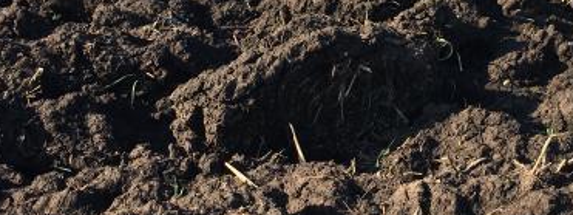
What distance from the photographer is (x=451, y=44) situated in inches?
178

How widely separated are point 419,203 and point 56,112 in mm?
1743

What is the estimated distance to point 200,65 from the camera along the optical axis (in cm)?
438

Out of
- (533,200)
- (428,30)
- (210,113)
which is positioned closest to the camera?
(533,200)

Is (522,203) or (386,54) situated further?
(386,54)

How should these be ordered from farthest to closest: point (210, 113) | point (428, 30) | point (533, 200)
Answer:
point (428, 30) > point (210, 113) > point (533, 200)

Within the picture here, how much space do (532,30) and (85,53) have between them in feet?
7.51

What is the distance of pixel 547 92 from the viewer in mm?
4134

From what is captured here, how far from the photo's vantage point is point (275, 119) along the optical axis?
391 centimetres

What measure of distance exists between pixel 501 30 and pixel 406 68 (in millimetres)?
983

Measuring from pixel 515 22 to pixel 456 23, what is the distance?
1.48ft

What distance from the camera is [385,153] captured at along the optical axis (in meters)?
3.73

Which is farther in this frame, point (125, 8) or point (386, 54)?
point (125, 8)

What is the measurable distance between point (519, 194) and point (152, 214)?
1.33m

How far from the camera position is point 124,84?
4290mm

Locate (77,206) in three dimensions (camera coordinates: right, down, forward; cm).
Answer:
(-77, 37, 340)

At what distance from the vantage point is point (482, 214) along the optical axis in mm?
3149

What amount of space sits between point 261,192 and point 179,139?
607mm

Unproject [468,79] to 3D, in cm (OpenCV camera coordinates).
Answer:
(92, -14, 437)

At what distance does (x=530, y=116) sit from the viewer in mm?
3920

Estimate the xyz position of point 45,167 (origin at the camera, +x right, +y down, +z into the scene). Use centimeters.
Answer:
(-102, 25, 391)

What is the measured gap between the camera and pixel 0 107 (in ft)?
13.3

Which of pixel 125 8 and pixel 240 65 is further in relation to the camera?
pixel 125 8
